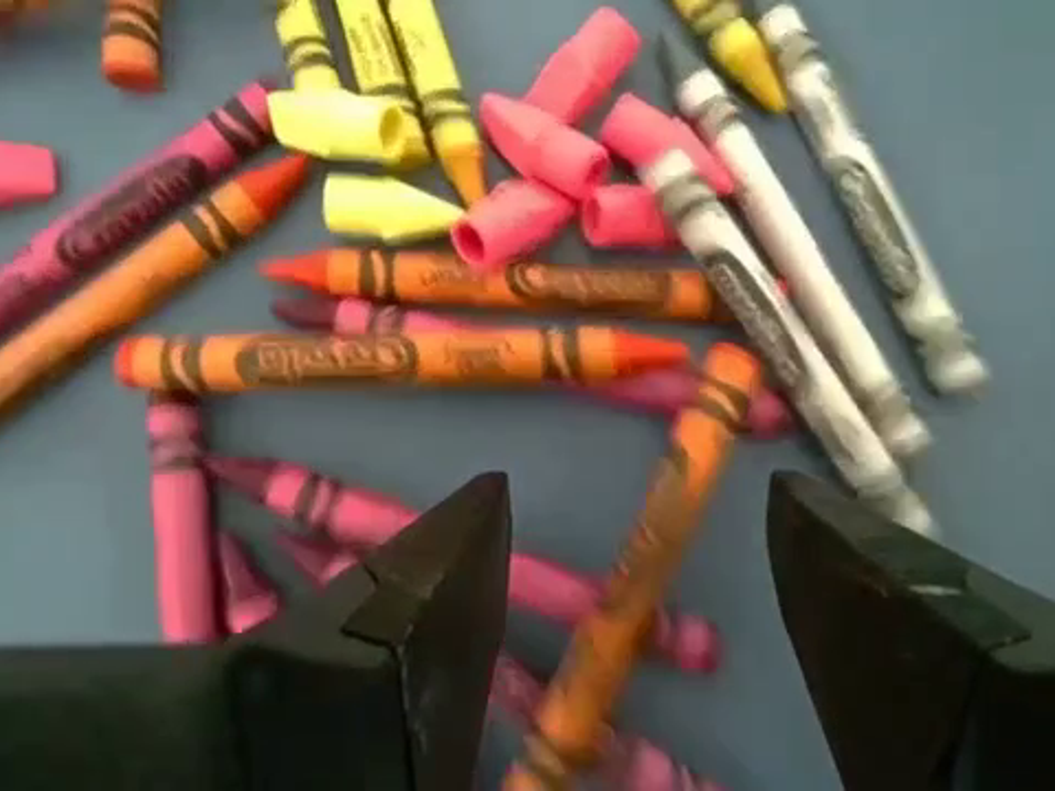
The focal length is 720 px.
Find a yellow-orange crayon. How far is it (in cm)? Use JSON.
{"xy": [271, 361], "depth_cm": 12.0}
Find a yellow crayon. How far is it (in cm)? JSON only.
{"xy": [436, 56], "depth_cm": 13.0}
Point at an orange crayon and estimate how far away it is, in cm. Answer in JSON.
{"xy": [563, 743], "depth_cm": 11.0}
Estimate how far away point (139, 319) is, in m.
0.127
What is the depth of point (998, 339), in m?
0.133
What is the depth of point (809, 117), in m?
0.133
